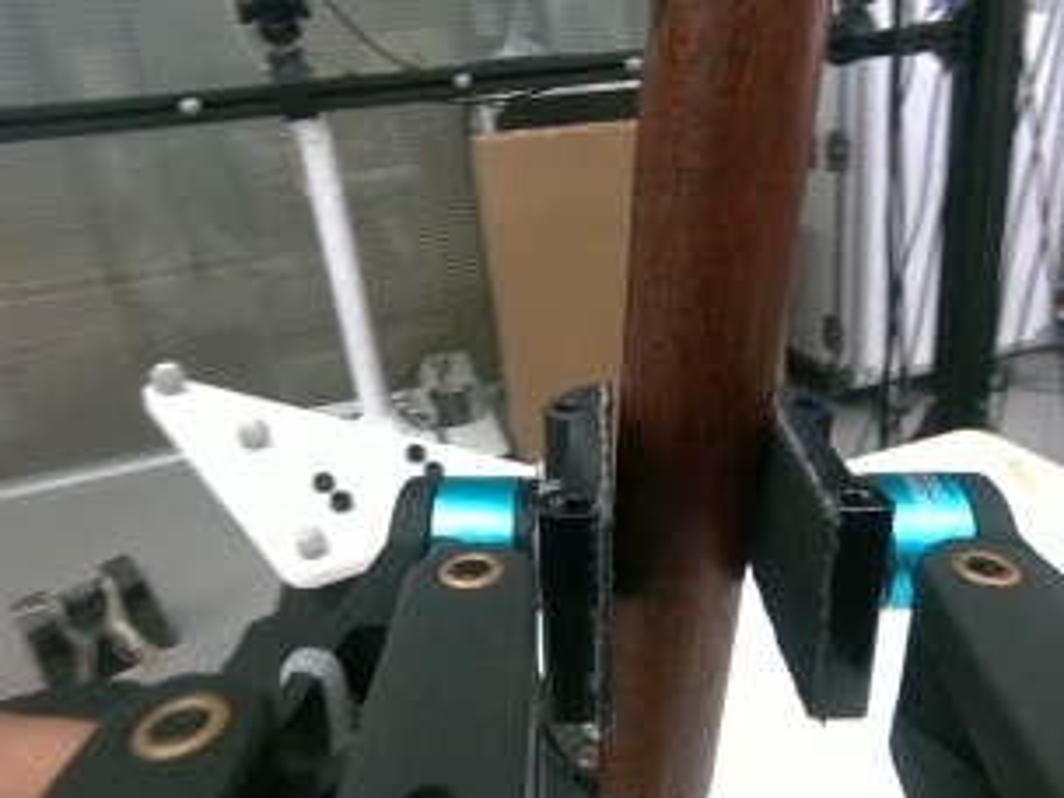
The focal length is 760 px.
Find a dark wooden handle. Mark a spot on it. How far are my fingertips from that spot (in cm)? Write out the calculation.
Where the fingertips would meet: at (662, 463), depth ~ 11.2 cm
Dark wooden handle: at (733, 61), depth ~ 7.8 cm
Forward = object depth - fingertip depth = 7.8 - 11.2 = -3.4 cm
Right of the fingertips ~ 0.5 cm
Down from the fingertips ~ -4.3 cm
Total distance = sqrt(forward**2 + right**2 + down**2) = sqrt((-3.4)**2 + 0.5**2 + (-4.3)**2) = 5.5 cm
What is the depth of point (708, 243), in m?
0.084
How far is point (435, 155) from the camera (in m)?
2.465
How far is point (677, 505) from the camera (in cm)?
9.5
